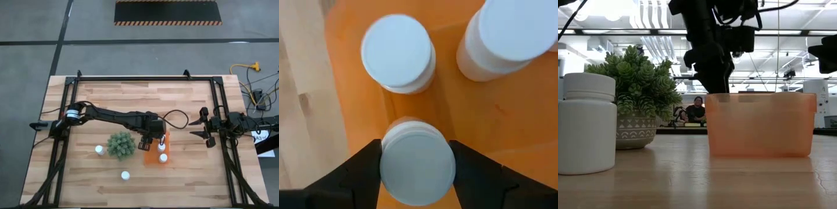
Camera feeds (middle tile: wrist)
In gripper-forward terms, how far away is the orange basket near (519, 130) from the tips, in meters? 0.055 m
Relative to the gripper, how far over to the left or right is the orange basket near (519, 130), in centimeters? Right by 9.2 cm
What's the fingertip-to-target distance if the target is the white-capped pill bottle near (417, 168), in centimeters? 1.4 cm
